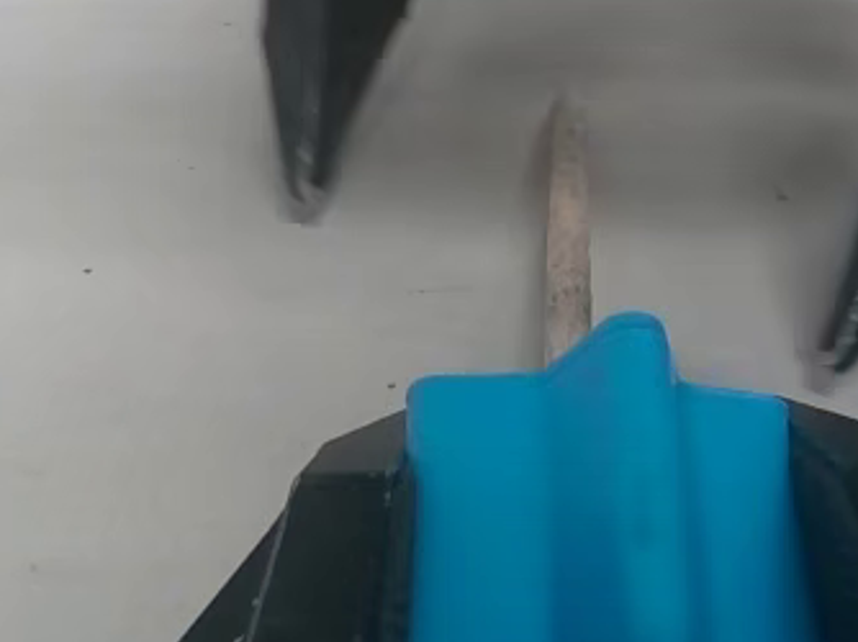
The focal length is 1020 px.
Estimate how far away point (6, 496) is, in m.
0.102
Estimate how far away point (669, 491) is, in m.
0.075
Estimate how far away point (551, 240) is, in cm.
12.1
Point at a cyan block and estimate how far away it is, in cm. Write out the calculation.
Pixel: (612, 602)
Edge pixels: (415, 555), (798, 550)
Apparent span = √((798 − 415)² + (555 − 550)²) = 383 px
Actual span ≈ 2.9 cm
Depth = focal length × actual span ÷ apparent span = 1020 × 2.9 ÷ 383 = 7.7 cm
